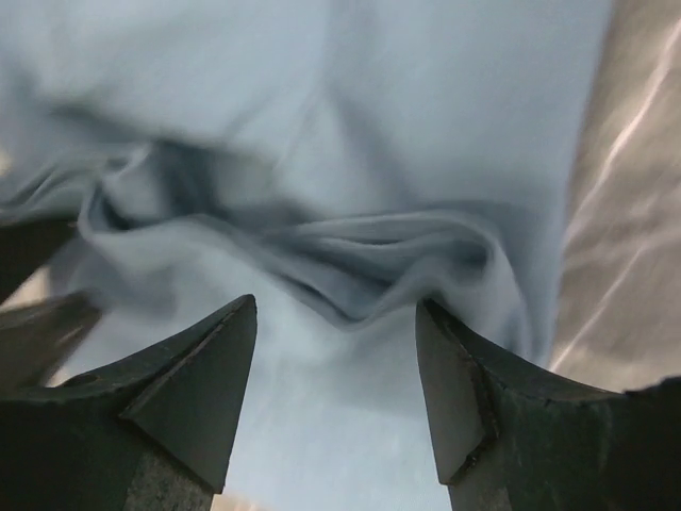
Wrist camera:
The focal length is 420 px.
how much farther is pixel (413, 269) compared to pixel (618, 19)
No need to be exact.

The gap is 40 millimetres.

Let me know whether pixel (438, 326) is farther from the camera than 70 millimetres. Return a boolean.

True

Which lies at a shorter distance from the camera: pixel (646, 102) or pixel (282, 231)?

It's pixel (646, 102).

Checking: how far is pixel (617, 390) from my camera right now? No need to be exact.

Estimated at 141 millimetres.

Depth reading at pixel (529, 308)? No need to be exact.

Roughly 136 millimetres from the viewpoint.

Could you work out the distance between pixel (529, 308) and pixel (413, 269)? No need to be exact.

About 40 millimetres.

